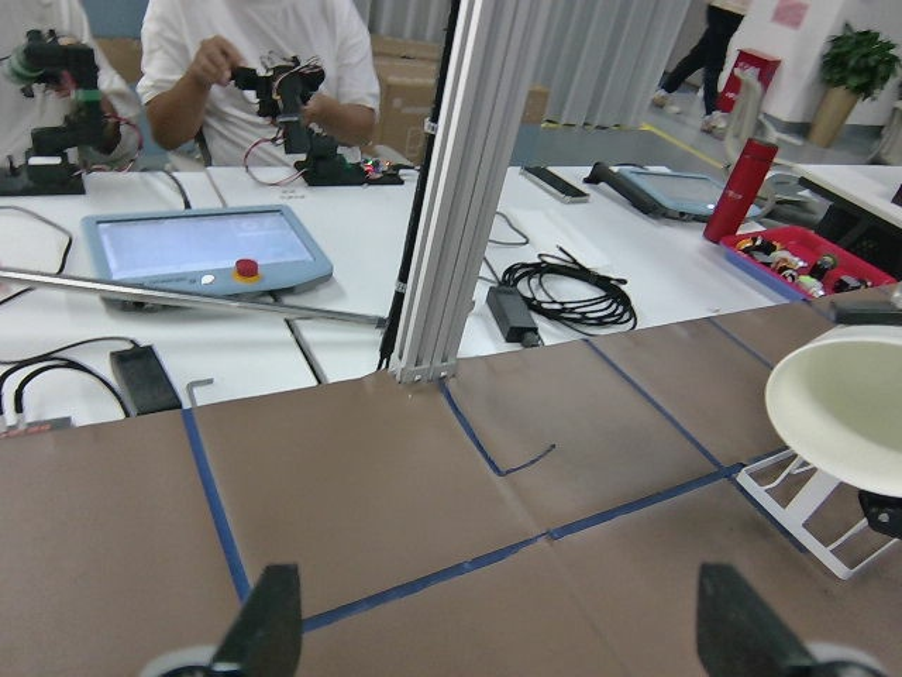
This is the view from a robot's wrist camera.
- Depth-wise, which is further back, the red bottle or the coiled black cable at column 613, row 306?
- The red bottle.
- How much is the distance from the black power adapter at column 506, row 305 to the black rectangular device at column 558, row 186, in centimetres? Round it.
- 59 centimeters.
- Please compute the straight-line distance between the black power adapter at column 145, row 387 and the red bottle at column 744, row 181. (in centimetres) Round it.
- 117 centimeters.
